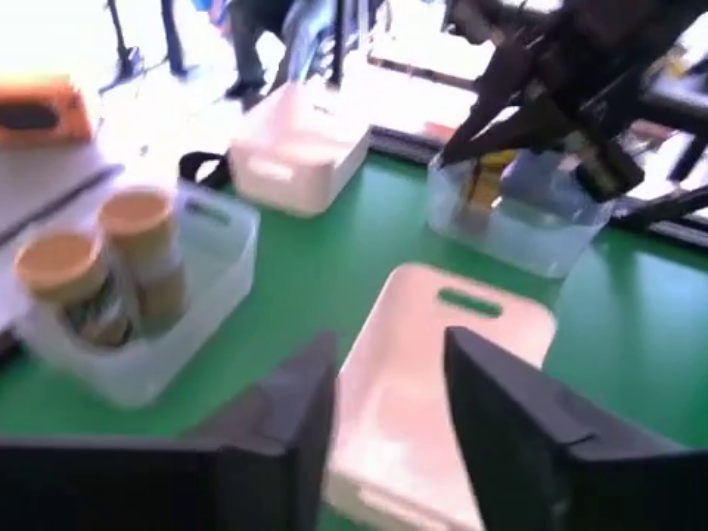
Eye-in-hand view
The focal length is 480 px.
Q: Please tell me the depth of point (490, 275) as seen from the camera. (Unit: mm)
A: From the viewpoint of this photo, point (490, 275) is 532mm away.
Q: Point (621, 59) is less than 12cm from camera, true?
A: no
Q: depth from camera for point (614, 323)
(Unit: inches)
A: From the viewpoint of this photo, point (614, 323) is 19.5in away.
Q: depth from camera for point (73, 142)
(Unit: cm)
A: From the lens, point (73, 142) is about 240.8cm away.
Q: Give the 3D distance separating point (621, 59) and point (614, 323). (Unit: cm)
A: Point (621, 59) and point (614, 323) sit about 30.2cm from each other.
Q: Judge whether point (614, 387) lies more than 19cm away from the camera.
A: yes
